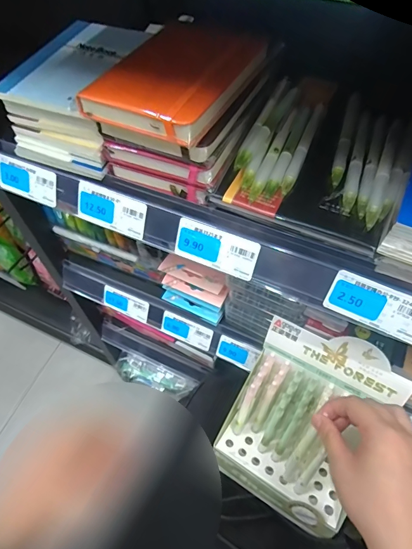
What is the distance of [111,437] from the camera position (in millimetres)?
1305

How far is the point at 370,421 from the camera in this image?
0.989ft

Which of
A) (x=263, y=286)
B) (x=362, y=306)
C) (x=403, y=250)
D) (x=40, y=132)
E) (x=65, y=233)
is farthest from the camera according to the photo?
(x=65, y=233)

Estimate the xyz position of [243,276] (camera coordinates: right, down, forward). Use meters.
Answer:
(0.035, 0.002, 0.340)

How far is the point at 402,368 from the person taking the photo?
41.2cm

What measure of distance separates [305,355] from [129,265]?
275 mm

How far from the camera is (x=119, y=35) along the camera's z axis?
0.38 metres

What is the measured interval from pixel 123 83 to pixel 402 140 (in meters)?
0.24

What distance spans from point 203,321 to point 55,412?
38.16 inches

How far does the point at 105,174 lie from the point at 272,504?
1.387ft

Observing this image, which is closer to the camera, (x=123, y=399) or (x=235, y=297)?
(x=235, y=297)

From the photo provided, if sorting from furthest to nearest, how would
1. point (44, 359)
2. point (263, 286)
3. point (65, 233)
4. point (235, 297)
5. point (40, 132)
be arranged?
point (44, 359)
point (65, 233)
point (235, 297)
point (263, 286)
point (40, 132)

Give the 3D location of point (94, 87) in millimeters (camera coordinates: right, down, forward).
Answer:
(-89, -150, 292)

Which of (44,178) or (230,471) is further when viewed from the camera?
(230,471)

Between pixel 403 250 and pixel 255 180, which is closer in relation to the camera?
pixel 403 250

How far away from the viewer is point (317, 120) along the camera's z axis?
0.35m

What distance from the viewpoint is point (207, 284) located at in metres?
0.46

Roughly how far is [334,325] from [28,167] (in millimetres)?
375

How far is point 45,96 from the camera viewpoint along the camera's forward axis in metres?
0.33

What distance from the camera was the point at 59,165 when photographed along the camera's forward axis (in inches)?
14.74

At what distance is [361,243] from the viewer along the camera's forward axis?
0.945 ft

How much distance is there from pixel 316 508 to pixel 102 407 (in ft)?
3.44

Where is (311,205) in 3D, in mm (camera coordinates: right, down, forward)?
(88, -58, 305)
